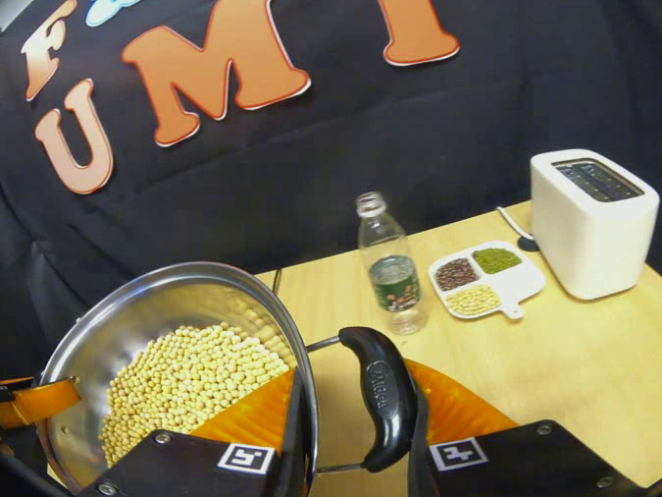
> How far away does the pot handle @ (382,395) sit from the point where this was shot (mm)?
It's 103 mm away.
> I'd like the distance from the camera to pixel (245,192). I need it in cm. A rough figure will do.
Roughly 59 cm from the viewpoint.
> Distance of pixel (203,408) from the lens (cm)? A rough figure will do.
Roughly 18 cm.
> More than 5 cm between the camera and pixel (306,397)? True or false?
True
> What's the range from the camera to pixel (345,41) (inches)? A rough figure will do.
Maybe 17 in.
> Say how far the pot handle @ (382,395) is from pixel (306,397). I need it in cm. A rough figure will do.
Best guess: 3 cm.
